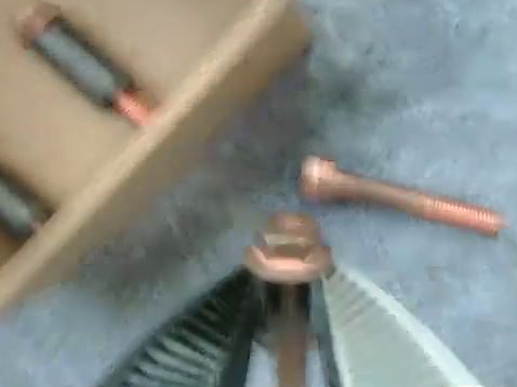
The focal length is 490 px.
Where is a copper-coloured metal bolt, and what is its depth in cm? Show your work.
Location: (326, 183)
Opposite edges: (301, 175), (505, 222)
Apparent size = sqrt((505 - 301)**2 + (222 - 175)**2) = 209 px
Actual size ~ 8.2 cm
Depth = focal length * actual size / apparent size = 490 * 8.2 / 209 = 19.2 cm
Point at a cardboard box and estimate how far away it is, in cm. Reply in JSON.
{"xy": [206, 29], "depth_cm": 20.3}
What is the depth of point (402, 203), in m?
0.19
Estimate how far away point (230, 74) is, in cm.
15.5
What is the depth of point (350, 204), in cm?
20.1
